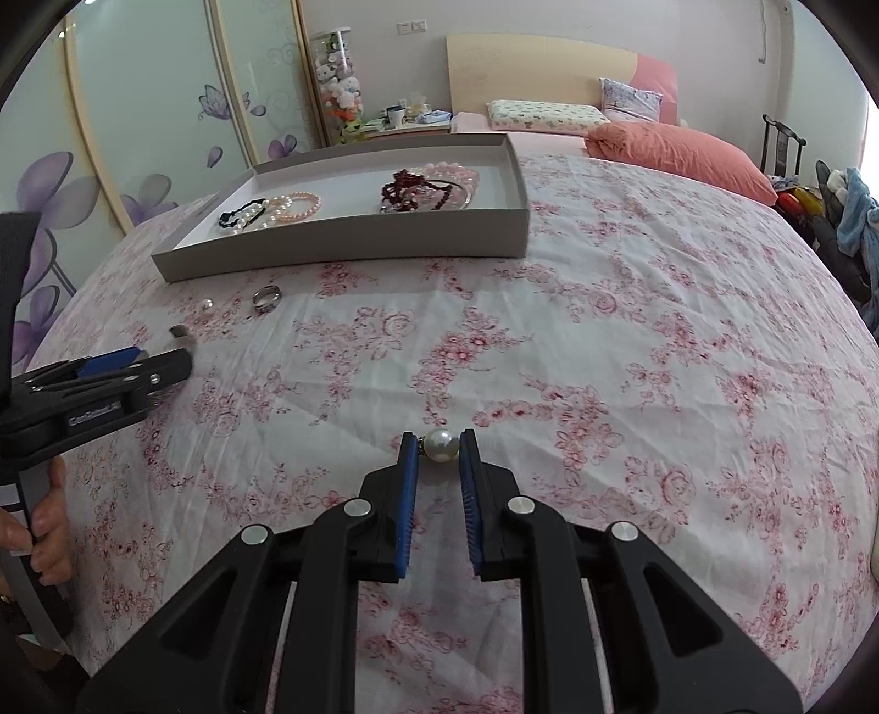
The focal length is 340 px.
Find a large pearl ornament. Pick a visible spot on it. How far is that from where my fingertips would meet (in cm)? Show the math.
Where the fingertips would meet: pixel (441, 449), depth ≈ 12.9 cm
Large pearl ornament: pixel (440, 445), depth ≈ 12.2 cm
Ahead = object depth - fingertip depth = 12.2 - 12.9 = -0.7 cm
Right of the fingertips ≈ 0.0 cm
Down from the fingertips ≈ -0.4 cm
Total distance = sqrt(ahead^2 + right^2 + down^2) = sqrt((-0.7)^2 + 0.0^2 + (-0.4)^2) = 0.8 cm
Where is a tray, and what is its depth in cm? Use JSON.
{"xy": [349, 229], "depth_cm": 19.5}
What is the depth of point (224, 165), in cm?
107.7
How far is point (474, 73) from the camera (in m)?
1.476
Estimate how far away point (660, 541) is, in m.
0.092
